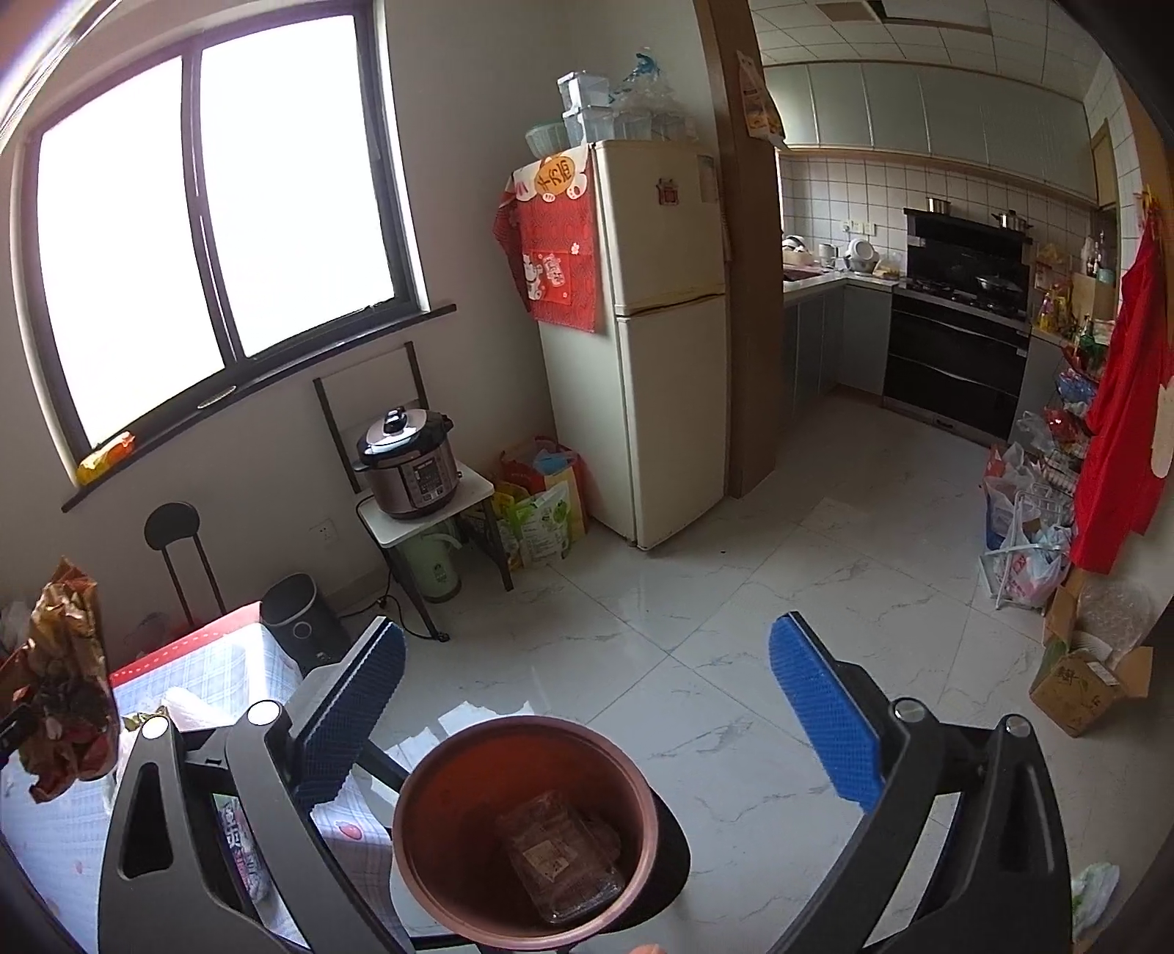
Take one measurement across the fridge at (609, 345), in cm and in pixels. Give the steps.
Real span ≈ 65.0 cm
Edges: (542, 349), (728, 340)
Apparent span = sqrt((728 - 542)^2 + (349 - 340)^2) = 186 px
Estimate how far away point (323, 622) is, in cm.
126.5
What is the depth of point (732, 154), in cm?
113.6
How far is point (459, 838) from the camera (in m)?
0.397
